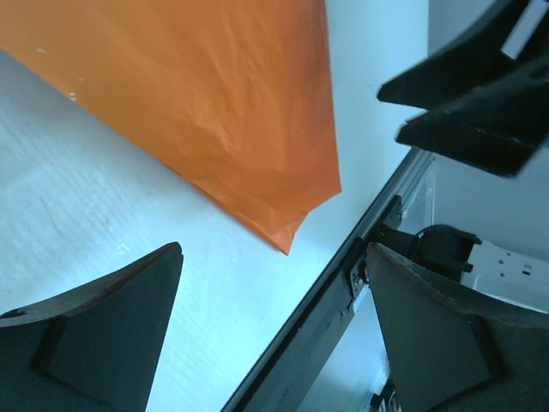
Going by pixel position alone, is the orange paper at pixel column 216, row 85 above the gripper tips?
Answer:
Yes.
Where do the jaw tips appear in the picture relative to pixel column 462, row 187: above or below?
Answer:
Below.
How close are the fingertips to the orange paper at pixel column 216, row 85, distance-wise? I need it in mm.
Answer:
158 mm.
